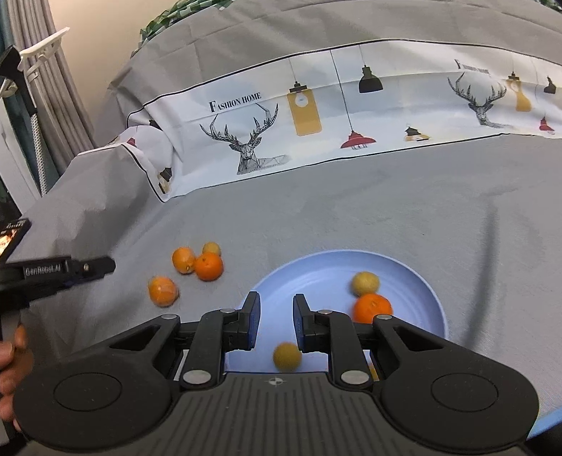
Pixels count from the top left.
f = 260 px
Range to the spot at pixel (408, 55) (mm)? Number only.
475
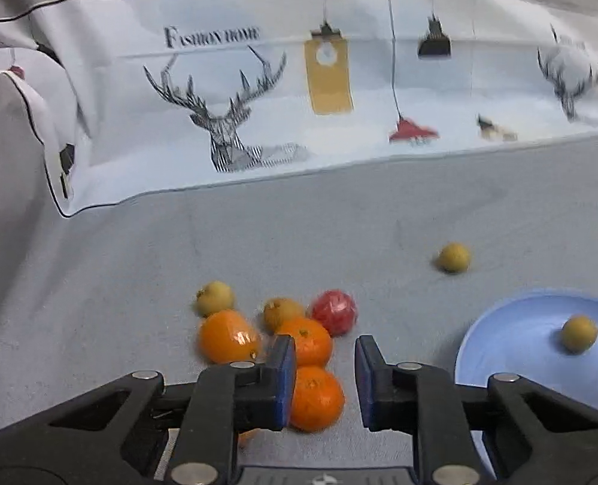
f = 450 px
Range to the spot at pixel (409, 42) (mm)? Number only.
590
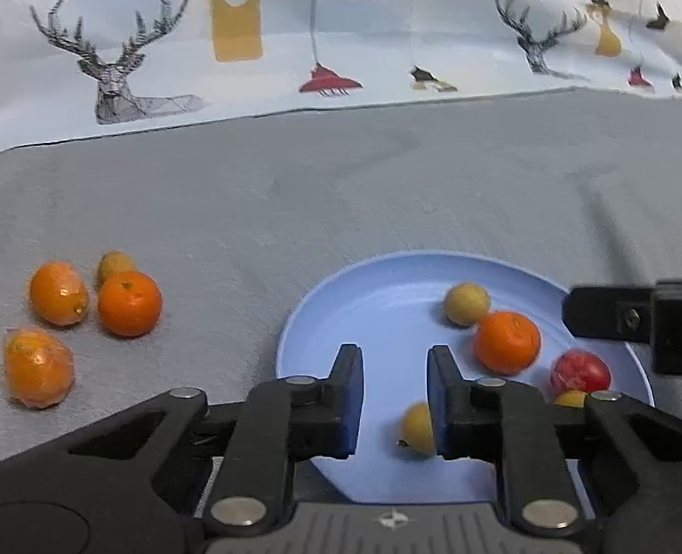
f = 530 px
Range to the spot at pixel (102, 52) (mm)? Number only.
526
